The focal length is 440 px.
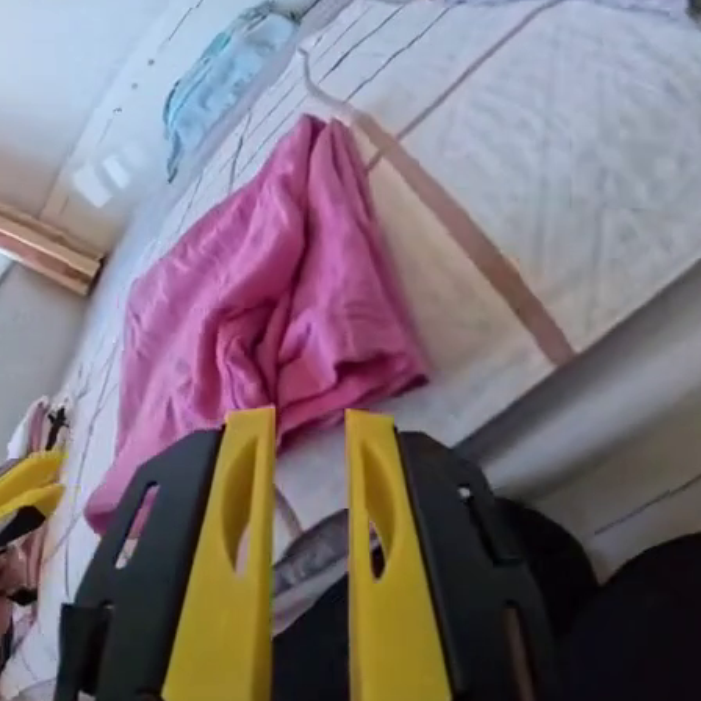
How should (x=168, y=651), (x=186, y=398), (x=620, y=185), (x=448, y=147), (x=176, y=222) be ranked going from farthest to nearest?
1. (x=176, y=222)
2. (x=186, y=398)
3. (x=448, y=147)
4. (x=620, y=185)
5. (x=168, y=651)

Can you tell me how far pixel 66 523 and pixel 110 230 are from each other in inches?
82.40

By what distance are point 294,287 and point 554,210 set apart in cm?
14.0

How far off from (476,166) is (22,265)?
2.438m

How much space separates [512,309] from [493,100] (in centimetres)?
11.2

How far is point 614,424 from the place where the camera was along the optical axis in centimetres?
19.3

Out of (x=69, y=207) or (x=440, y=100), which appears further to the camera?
(x=69, y=207)

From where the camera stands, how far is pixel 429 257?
0.200m

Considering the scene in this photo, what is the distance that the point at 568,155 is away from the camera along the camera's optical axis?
0.547ft

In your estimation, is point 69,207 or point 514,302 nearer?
point 514,302

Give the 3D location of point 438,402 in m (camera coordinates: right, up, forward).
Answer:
(0.040, -0.023, 0.198)

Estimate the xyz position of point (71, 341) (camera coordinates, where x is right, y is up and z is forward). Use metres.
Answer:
(-1.262, 0.104, 1.788)

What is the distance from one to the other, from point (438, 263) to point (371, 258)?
36 millimetres

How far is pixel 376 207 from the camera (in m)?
0.239

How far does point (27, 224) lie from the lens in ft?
6.079

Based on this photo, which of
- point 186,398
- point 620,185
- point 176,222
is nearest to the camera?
point 620,185

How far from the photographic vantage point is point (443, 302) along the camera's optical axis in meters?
0.194

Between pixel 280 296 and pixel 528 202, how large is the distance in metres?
0.140

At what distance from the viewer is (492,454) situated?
207 mm

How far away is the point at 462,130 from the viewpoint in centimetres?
21.3

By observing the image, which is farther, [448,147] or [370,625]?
[448,147]

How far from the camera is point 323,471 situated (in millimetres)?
212

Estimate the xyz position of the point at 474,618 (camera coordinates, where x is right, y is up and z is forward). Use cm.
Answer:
(2.2, -4.3, 6.2)
